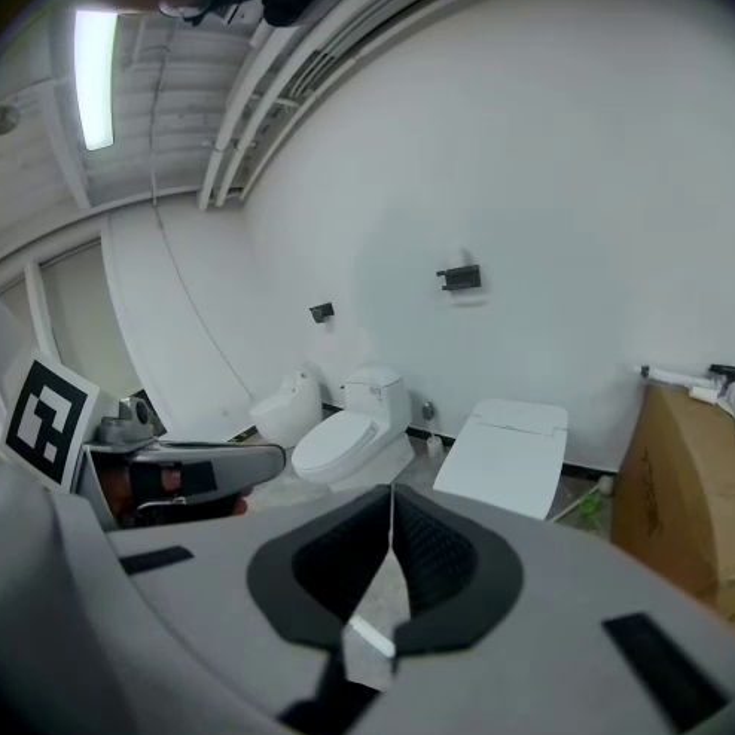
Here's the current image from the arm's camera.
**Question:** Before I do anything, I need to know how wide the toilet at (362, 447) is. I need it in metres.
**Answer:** approximately 0.657 m

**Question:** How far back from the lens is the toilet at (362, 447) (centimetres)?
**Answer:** approximately 108.5 cm

